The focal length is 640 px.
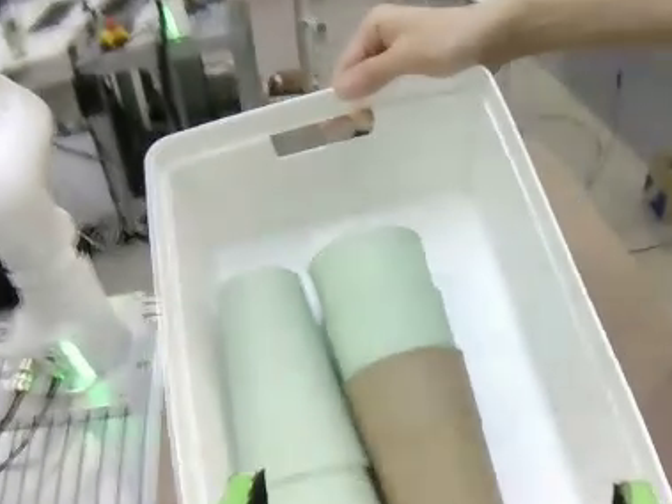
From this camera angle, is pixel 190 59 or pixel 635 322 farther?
pixel 190 59

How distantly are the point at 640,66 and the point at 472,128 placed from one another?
3.471 m

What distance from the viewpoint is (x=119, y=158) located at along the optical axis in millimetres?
2271

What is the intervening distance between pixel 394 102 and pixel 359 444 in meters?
0.262

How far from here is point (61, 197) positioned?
2.315 metres

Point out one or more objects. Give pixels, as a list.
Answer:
- cups [362,416]

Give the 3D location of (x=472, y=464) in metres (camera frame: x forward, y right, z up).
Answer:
(0.373, 0.083, -0.131)

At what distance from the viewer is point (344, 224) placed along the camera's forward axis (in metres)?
0.552

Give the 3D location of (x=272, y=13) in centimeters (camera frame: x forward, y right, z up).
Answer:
(351.2, -38.5, 137.7)

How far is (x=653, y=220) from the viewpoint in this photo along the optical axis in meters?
2.192

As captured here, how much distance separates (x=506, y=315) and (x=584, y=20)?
250 mm

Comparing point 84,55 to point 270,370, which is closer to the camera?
point 270,370

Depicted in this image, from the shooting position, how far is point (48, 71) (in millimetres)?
2028

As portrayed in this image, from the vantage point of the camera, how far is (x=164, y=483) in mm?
582

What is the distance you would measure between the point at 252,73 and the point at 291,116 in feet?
5.765

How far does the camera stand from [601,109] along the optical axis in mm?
2956

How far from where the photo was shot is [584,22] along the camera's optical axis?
0.470 meters

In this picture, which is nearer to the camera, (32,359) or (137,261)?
(32,359)
